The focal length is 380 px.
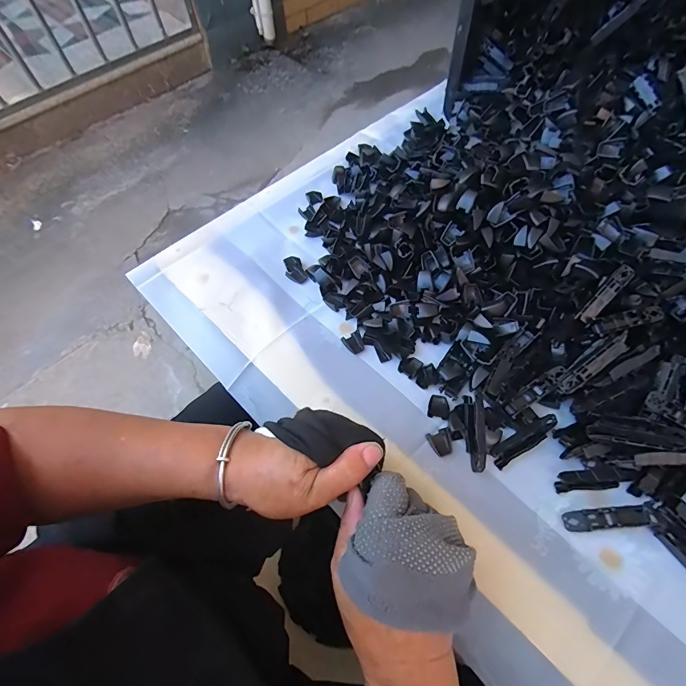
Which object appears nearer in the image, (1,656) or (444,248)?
(1,656)

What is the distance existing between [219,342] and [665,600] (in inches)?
16.98

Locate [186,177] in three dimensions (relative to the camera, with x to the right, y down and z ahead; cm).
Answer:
(-51.6, -54.4, 125.3)

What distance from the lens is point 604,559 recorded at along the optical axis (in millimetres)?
284

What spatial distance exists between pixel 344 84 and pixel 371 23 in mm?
423

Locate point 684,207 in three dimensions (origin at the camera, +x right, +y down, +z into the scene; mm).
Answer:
(327, -129, 365)

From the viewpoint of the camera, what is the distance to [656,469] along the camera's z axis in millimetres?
304

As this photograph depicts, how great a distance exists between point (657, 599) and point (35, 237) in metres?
1.514

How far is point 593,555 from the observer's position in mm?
286

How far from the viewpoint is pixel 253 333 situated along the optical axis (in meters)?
0.414

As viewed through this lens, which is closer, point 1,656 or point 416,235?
point 1,656

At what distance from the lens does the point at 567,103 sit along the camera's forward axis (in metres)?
0.418

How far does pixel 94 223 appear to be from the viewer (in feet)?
3.883

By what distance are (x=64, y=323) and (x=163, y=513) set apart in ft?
2.798

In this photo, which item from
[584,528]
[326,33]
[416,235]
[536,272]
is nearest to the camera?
[584,528]

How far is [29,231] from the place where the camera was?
114.5 centimetres

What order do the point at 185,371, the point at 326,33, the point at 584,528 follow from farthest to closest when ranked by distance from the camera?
1. the point at 326,33
2. the point at 185,371
3. the point at 584,528

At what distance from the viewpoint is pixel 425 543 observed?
22.9 centimetres

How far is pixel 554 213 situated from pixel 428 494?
0.938ft

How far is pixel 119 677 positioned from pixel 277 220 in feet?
1.498

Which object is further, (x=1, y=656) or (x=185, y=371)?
(x=185, y=371)

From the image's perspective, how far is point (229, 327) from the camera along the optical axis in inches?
16.77

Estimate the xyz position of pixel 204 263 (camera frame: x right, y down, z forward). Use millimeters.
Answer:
(-169, -97, 464)
